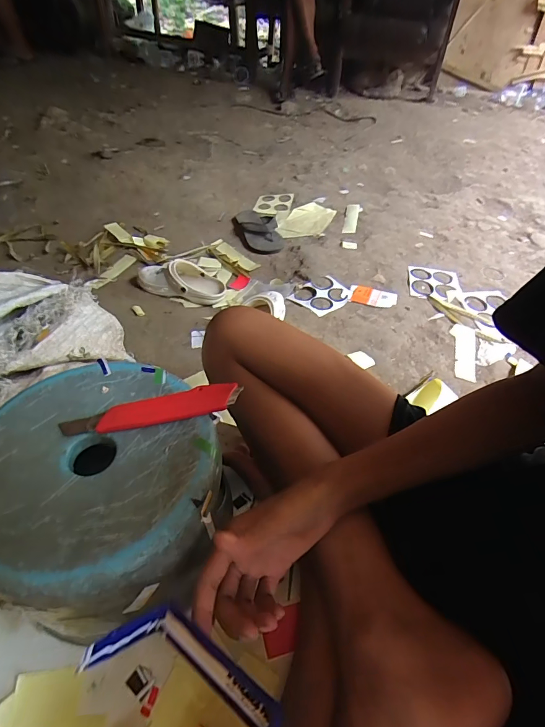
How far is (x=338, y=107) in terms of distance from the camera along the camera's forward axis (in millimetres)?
1991

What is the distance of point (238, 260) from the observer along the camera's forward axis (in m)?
1.103

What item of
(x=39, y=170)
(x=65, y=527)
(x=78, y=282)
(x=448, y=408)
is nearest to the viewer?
(x=65, y=527)

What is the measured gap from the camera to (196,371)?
768mm

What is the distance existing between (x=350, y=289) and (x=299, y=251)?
0.227 metres

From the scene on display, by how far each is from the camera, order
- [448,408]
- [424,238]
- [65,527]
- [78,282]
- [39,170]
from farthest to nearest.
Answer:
[39,170] → [424,238] → [78,282] → [448,408] → [65,527]

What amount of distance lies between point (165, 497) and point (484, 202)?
1.512 meters

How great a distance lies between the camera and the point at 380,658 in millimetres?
300

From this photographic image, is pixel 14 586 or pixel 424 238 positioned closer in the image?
pixel 14 586

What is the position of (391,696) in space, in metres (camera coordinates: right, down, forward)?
(0.091, 0.253, 0.284)

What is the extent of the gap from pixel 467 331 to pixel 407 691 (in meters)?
0.757

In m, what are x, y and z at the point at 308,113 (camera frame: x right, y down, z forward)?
(0.195, -1.373, 2.050)

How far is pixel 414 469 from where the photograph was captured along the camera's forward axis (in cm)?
36.7

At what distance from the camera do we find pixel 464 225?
1.193 metres

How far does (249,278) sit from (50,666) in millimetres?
881

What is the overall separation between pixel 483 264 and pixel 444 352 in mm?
435

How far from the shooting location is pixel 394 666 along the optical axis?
0.294 meters

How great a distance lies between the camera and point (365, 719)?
282 millimetres

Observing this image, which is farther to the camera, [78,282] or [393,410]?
[78,282]

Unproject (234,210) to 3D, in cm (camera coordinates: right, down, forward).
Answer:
(-13.4, -53.8, 131.7)

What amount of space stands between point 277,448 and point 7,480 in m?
0.262

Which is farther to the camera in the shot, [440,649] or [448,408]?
[448,408]

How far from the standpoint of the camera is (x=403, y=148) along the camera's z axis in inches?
64.66
